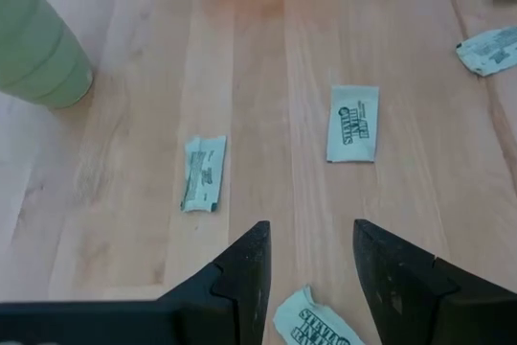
- end effector aim correction toward the green cup (centimeters): left by 20 and up by 6
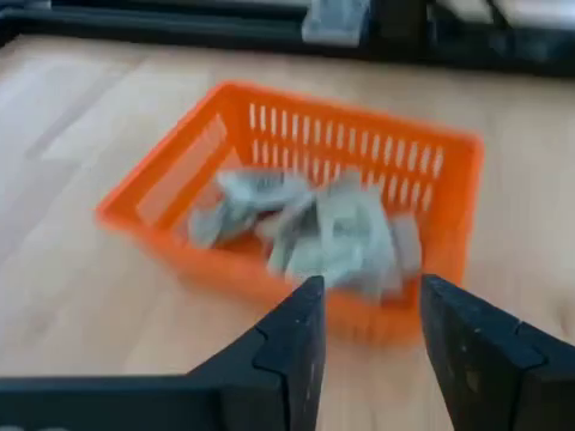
- end effector aim correction toward the orange bin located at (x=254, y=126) (centimeters): left by 6 and up by 3
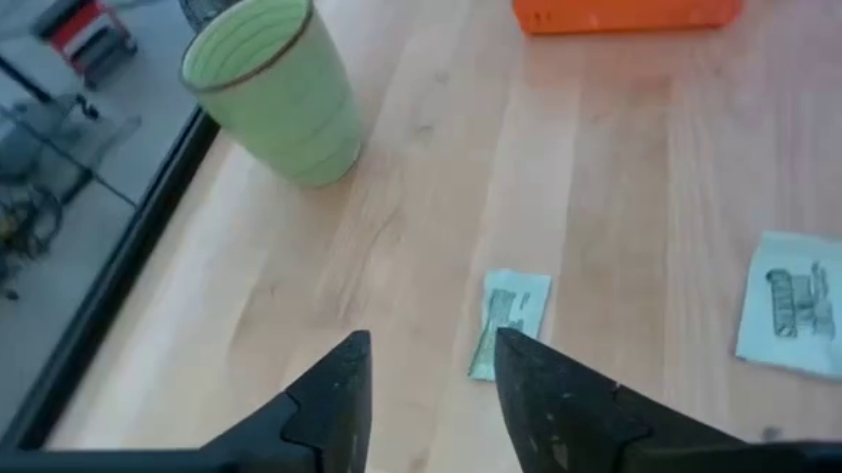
- end effector aim correction toward the orange bin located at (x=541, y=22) (centimeters): right by 9 and up by 10
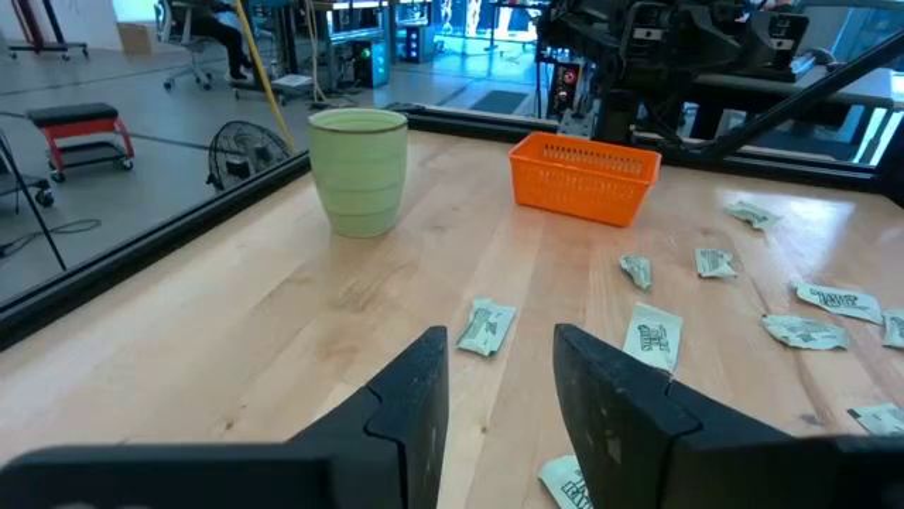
- end effector aim correction toward the green cup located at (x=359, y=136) (centimeters): left by 9 and up by 2
